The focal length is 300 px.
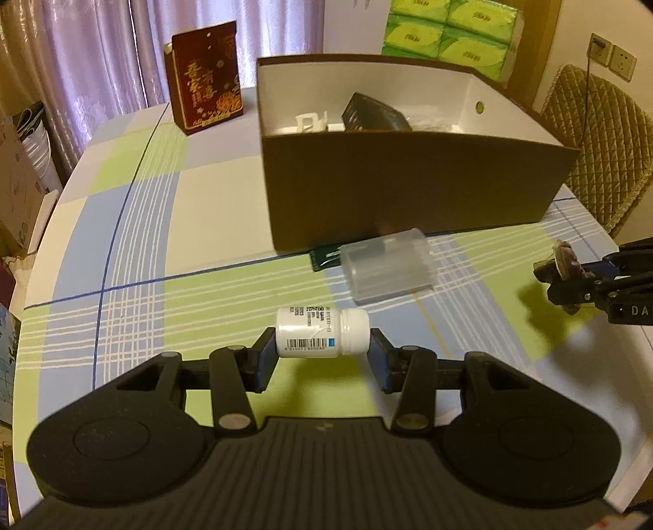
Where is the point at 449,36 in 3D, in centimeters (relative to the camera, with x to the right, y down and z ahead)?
(24.3, -43.8, 43.6)

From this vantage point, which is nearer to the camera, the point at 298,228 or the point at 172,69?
the point at 298,228

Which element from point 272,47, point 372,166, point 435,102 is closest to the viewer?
point 372,166

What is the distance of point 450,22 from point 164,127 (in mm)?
572

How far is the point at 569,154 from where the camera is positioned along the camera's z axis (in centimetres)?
23.8

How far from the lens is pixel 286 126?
16.82 inches

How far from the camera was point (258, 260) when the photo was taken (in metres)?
0.28

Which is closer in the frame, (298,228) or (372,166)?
(372,166)

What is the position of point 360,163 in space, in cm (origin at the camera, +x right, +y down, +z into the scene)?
(2.7, -7.2, 21.6)

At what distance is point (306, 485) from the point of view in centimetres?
4.3

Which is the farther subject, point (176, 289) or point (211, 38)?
point (211, 38)

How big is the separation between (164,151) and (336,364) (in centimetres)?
38.9

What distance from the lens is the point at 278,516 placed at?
0.116 feet

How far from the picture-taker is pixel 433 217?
0.924 ft

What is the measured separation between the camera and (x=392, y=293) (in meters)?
0.26

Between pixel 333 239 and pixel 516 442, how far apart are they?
243 millimetres

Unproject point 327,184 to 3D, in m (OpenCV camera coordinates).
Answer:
(0.002, -0.058, 0.228)

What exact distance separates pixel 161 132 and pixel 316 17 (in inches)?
43.19

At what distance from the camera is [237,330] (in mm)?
232

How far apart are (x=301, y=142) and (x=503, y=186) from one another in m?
0.21

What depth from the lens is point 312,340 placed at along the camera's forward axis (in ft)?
0.47

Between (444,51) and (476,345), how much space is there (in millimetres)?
547

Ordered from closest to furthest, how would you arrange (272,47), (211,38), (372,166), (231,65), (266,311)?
(372,166)
(266,311)
(211,38)
(231,65)
(272,47)
